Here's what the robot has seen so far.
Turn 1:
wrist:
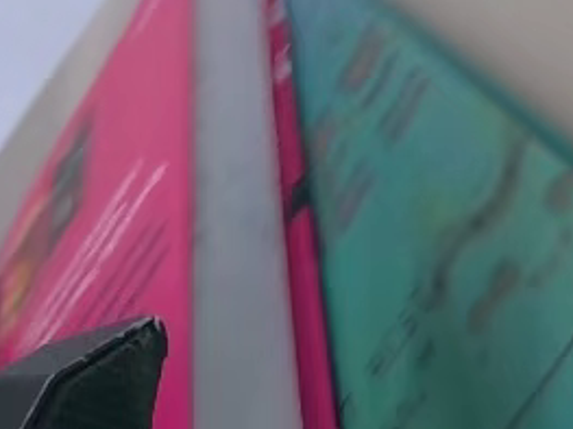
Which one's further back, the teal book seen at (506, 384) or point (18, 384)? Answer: The teal book seen at (506, 384)
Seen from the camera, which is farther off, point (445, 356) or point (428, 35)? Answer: Point (428, 35)
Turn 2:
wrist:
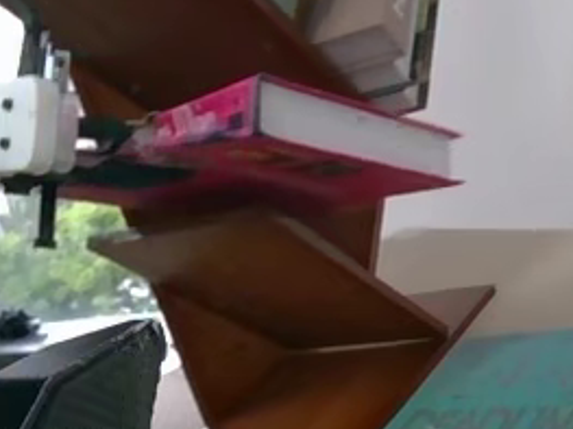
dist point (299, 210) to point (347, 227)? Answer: 6.8 centimeters
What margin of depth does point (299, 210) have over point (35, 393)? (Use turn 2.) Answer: 49.3 centimeters
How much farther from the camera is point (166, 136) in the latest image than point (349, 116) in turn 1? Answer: 24.2 centimeters
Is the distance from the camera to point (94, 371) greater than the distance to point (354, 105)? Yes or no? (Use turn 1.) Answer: No
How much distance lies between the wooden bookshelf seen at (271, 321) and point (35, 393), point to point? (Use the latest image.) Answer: 63.5 centimeters
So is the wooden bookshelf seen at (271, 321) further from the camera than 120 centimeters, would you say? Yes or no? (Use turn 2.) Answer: No
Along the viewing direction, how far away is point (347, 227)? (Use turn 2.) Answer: 62.6 centimeters
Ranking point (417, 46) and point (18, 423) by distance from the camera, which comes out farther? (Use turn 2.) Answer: Point (417, 46)
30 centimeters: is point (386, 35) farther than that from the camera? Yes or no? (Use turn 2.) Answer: Yes
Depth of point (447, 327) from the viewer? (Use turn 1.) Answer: 14.7 centimeters
